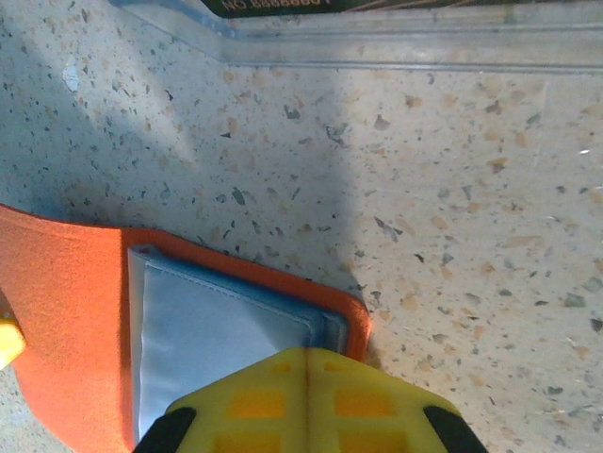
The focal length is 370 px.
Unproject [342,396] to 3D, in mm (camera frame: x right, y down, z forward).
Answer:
(7, 31, 68)

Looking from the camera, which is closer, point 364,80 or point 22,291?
point 364,80

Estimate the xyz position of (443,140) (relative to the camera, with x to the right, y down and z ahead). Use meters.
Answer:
(0.028, -0.018, 0.072)

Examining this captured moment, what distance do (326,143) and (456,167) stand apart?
28 millimetres

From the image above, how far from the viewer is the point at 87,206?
0.130m

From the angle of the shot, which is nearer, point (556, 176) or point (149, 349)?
point (556, 176)

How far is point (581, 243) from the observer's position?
0.215 ft

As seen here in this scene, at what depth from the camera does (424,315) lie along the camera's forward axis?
83mm

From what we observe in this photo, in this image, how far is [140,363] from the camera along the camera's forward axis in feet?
0.392

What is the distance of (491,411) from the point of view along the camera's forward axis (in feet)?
0.265

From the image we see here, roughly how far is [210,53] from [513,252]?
83 millimetres

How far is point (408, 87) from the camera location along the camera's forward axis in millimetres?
72

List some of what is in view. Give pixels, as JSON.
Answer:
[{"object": "clear rack", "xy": [377, 45]}]

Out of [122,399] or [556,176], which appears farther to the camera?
[122,399]

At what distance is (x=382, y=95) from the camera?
2.96 inches

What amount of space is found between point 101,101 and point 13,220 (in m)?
0.052

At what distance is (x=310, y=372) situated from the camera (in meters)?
0.076

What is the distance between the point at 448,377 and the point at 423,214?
3.8 cm
